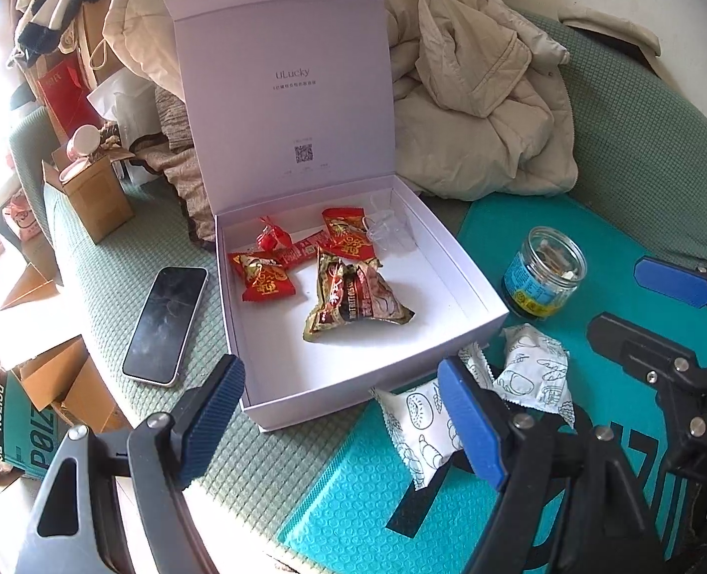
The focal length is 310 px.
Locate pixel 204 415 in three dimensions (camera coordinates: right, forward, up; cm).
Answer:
(-4.3, 7.7, -3.8)

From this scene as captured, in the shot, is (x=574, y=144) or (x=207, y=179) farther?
(x=574, y=144)

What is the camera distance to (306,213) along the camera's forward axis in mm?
351

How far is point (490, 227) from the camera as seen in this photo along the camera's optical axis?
1.276 ft

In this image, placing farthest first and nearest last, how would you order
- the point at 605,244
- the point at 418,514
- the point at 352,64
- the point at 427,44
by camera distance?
the point at 605,244, the point at 427,44, the point at 352,64, the point at 418,514

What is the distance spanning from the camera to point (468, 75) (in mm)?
341

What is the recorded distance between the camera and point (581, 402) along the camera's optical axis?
23.9 centimetres

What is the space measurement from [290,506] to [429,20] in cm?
52.6

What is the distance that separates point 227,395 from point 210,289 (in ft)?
0.808

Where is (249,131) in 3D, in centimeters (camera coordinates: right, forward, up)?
(-10.5, 26.7, 15.6)

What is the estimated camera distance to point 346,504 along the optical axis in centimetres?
19.0

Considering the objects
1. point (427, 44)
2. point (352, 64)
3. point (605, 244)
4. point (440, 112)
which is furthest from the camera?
point (605, 244)

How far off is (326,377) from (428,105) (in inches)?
14.10

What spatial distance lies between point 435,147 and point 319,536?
437 mm

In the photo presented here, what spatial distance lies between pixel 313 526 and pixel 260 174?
0.331 metres

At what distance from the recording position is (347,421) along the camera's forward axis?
0.775 feet

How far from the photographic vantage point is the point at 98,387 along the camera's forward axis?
419 mm

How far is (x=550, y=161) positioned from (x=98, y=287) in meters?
0.692

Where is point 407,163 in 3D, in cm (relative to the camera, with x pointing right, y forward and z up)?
(6.9, 36.3, 15.6)

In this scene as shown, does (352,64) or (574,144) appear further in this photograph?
(574,144)

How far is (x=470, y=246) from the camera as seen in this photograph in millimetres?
366

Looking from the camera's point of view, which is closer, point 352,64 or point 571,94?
point 352,64

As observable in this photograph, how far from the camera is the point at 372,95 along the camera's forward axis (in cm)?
28.9
